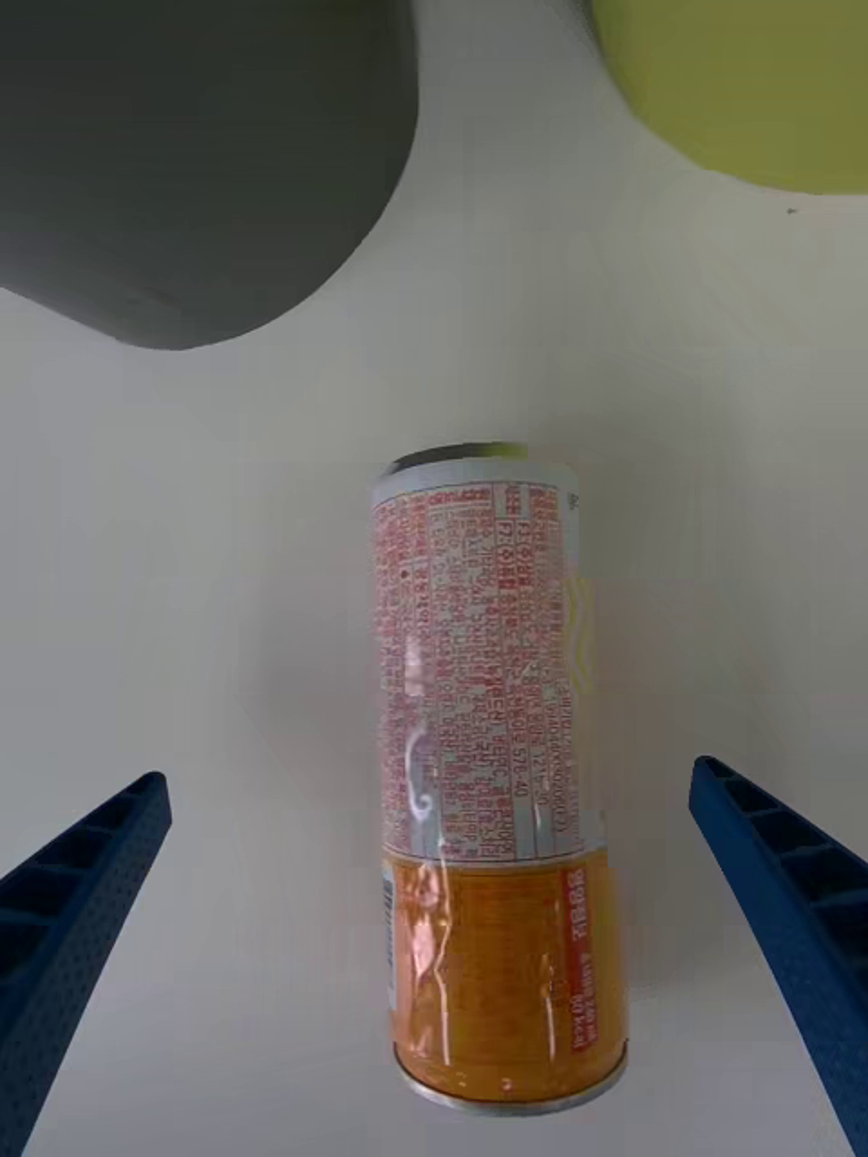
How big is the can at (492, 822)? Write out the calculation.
True size ≈ 13.1 cm
Edge pixels: (463, 447), (515, 1114)
Size in the image = √((515 − 463)² + (1114 − 447)²) = 669 px
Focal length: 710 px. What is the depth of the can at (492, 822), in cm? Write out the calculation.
Depth = focal length × true size ÷ size in the image = 710 × 13.1 ÷ 669 = 13.9 cm
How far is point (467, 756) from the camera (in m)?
0.142
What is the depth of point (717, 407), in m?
0.187
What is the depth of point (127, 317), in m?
0.218
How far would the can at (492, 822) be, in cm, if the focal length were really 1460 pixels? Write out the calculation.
Depth = focal length × true size ÷ size in the image = 1460 × 13.1 ÷ 669 = 28.6 cm
